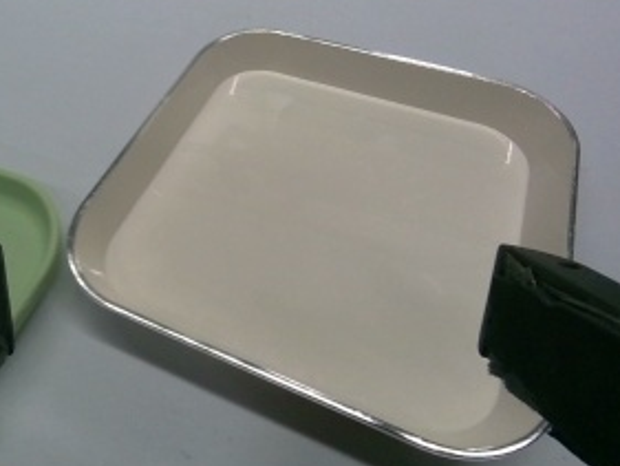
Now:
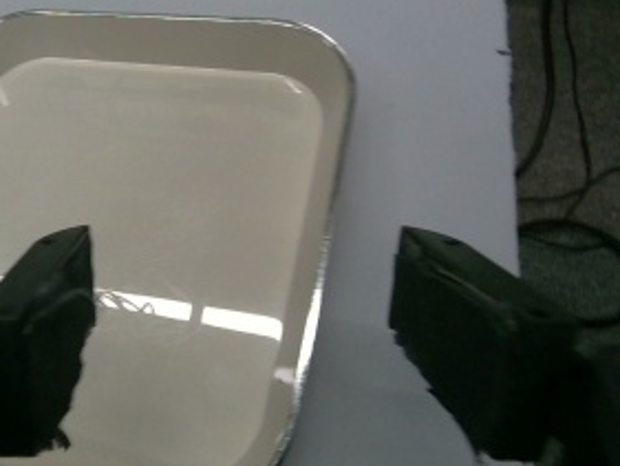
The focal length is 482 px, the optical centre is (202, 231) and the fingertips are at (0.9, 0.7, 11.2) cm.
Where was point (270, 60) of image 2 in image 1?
[487, 114]
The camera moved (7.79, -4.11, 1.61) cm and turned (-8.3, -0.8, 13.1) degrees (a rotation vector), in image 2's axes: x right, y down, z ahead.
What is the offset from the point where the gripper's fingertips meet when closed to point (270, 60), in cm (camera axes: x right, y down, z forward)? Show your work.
Same point in image 1: (487, 114)
Lens distortion: small
With the camera's turn undone = (487, 114) rotated by (8.3, 0.8, -13.1) degrees = (468, -32)
Disparity in x = 468 - 270 = 198 px
Pixels from centre = 468 - 202 = 266 px
Depth = (focal length * move right - pixels from centre * move ahead) / disparity = (482 * 7.79 - 266 * 1.61) / 198 = (3754.78 - 428.26) / 198 = 3326.52 / 198 = 16.8 cm
Right of the camera = (x - centre x) * depth / focal length = (270 - 202) * 16.8 / 482 = 2.4 cm
Down from the camera = (y - centre y) * depth / focal length = (60 - 231) * 16.8 / 482 = -6.0 cm
Offset = (right, down, depth) - fingertips = (2.4, -6.0, 16.8) - (0.9, 0.7, 11.2) = (1.5, -6.7, 5.6) cm
Would closing now pinch that exact spot? no
